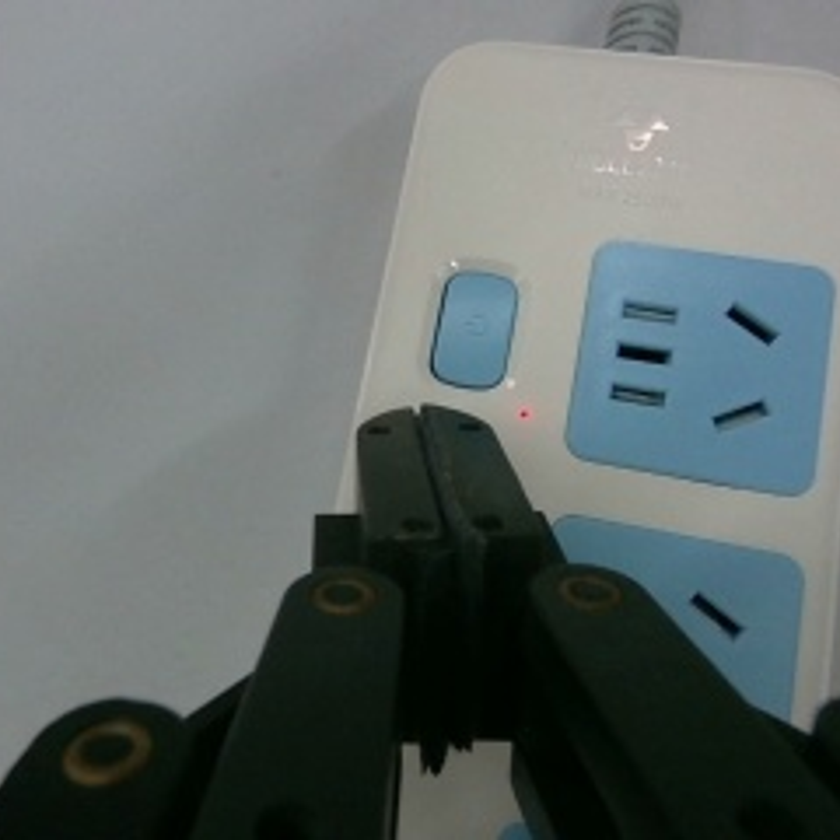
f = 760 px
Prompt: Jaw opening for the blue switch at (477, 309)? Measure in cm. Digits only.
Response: 1.1

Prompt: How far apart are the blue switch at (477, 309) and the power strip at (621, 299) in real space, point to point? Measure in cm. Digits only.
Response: 2.1

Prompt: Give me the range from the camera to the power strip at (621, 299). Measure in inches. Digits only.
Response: 4.5

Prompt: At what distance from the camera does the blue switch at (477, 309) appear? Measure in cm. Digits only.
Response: 11.7

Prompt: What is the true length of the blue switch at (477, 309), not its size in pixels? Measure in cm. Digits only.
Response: 1.8

